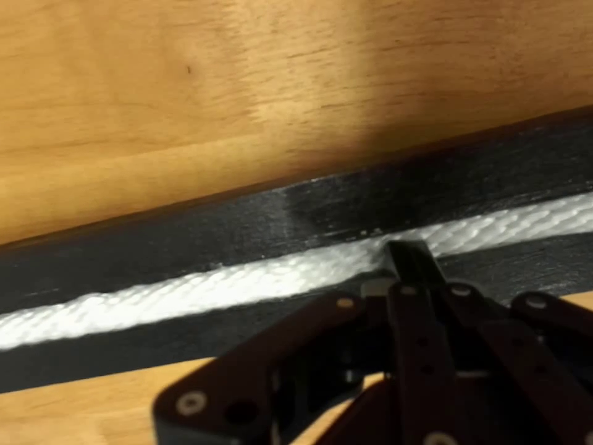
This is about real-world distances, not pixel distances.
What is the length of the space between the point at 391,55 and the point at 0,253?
0.183 meters

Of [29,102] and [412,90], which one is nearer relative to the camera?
[412,90]

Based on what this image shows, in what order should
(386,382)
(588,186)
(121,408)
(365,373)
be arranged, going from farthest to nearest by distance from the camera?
1. (121,408)
2. (588,186)
3. (365,373)
4. (386,382)

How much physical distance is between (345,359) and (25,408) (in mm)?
277

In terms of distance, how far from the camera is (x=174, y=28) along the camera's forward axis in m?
0.203

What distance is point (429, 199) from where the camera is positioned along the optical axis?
0.158 meters

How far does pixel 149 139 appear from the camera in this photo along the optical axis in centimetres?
22.4

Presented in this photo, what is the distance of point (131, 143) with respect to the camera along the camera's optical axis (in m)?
0.227

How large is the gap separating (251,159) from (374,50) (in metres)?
0.075

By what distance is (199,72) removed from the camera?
0.208 metres

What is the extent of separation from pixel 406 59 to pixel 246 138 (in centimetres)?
8.1

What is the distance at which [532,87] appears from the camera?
188mm

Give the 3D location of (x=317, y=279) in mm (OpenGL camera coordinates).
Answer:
(8, -22, -174)

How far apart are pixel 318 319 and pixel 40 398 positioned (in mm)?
268

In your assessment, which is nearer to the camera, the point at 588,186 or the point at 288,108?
the point at 588,186

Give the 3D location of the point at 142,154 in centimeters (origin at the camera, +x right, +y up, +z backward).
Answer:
(-7.5, 3.3, -22.8)

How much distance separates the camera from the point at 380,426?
81 mm

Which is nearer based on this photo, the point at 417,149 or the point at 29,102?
the point at 417,149

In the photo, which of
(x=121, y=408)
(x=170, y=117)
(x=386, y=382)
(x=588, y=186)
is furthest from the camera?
(x=121, y=408)

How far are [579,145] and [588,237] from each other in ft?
0.111

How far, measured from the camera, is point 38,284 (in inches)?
7.72

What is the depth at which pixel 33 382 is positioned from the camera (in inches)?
8.40

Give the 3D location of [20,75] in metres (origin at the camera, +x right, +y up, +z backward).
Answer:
(-0.129, 0.069, -0.223)
